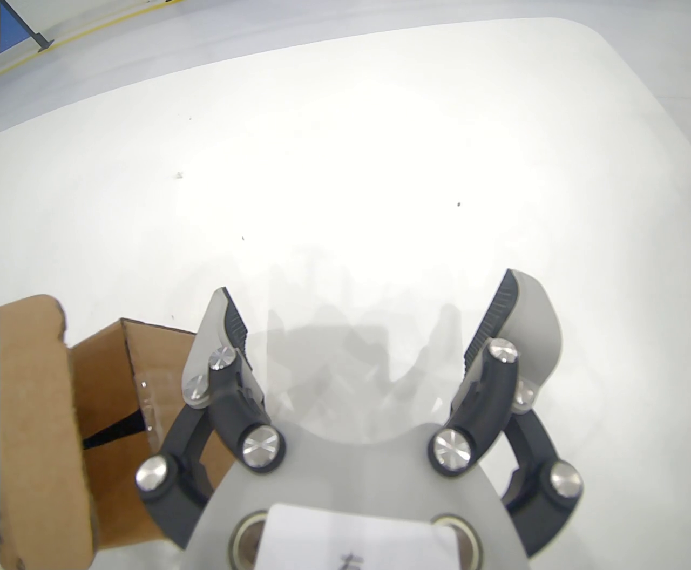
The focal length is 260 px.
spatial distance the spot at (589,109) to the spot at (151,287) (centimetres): 40.1
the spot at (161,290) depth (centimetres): 19.6
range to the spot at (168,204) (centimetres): 22.7
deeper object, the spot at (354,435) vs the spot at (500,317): spot at (354,435)
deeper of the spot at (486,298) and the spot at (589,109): spot at (589,109)
